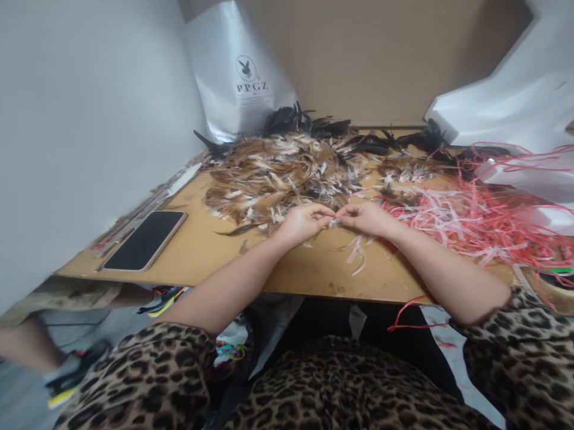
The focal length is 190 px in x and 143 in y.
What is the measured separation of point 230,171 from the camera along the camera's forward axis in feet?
1.359

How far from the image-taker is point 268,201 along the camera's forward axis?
383 millimetres

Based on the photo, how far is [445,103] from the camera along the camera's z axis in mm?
552

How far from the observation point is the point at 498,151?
457mm

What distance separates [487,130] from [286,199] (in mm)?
666

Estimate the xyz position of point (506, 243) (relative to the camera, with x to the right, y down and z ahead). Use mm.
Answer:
(361, 62, 267)

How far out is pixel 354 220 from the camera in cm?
30.9

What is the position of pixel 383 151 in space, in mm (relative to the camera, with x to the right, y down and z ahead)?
(292, -255, 531)

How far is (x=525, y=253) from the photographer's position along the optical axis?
0.254 metres

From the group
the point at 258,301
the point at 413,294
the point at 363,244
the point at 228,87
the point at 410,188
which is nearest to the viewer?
the point at 413,294

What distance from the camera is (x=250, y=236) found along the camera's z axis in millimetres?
387

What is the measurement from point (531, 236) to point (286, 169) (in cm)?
47.1

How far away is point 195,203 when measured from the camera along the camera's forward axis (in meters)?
0.467

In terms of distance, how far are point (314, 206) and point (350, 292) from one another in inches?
7.38

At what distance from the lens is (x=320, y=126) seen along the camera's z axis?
59.8 centimetres

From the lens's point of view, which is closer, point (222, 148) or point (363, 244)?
point (363, 244)

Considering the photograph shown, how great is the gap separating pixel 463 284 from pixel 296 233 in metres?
0.235

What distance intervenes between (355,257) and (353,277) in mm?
42

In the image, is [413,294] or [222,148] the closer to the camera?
[413,294]

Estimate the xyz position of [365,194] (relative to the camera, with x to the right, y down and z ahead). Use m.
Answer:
(0.184, -0.063, 0.419)

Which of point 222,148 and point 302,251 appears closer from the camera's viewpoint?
point 302,251

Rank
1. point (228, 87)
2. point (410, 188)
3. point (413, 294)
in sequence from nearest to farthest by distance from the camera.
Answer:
point (413, 294) → point (410, 188) → point (228, 87)

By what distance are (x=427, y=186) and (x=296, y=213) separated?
13.90 inches
